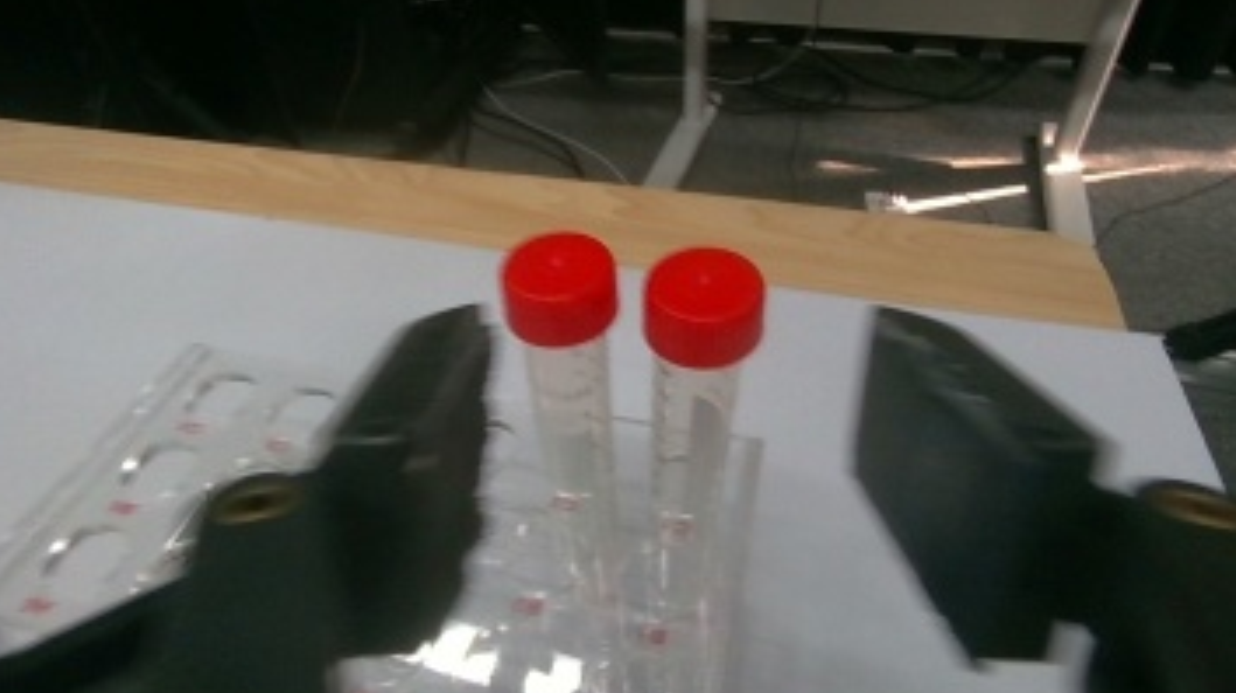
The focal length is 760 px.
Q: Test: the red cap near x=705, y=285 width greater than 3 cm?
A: No
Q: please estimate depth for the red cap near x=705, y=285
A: Approximately 12.8 cm
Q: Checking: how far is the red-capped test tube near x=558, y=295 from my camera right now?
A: Approximately 12.8 cm
